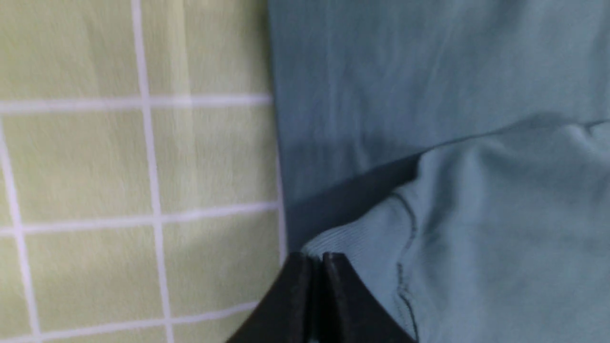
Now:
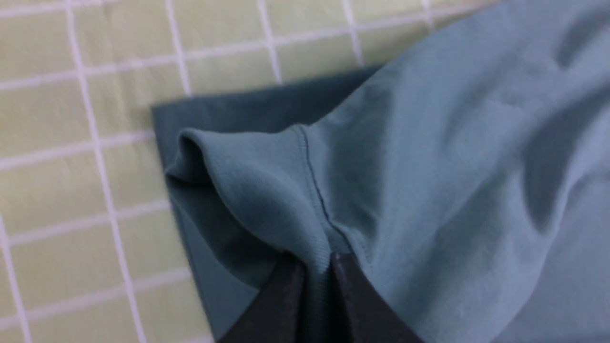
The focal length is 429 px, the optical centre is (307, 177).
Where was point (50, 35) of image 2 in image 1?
out of view
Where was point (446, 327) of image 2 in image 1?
out of view
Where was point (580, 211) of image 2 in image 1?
out of view
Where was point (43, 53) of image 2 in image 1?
out of view
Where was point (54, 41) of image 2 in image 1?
out of view
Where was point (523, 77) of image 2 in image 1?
out of view
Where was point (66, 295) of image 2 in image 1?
out of view
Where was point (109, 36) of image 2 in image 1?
out of view
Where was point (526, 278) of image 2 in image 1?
out of view
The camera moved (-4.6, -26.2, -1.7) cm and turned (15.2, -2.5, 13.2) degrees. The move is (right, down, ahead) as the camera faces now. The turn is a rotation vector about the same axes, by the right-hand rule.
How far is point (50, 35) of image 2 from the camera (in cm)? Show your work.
Match in image 1: out of view, so can't triangulate
Depth by eye ≈ 22.0 cm
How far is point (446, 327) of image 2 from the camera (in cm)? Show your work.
Match in image 1: out of view, so can't triangulate
Depth by eye ≈ 20.3 cm
